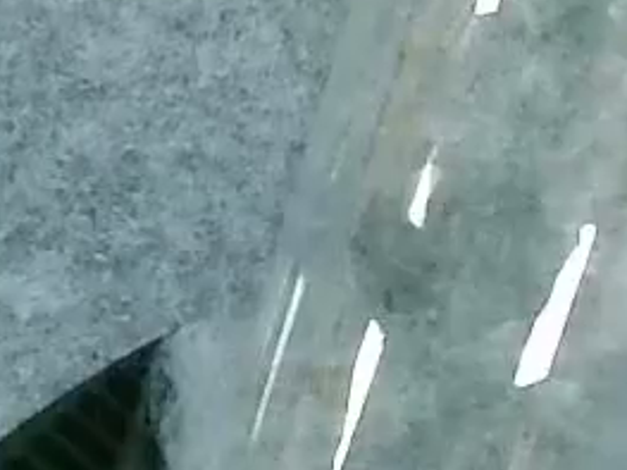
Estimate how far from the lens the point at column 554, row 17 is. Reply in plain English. Its depth is about 12.0cm.
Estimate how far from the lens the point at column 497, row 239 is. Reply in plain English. Its depth is about 12.4cm.
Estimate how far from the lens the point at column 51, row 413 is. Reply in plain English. Its depth is about 11.3cm.
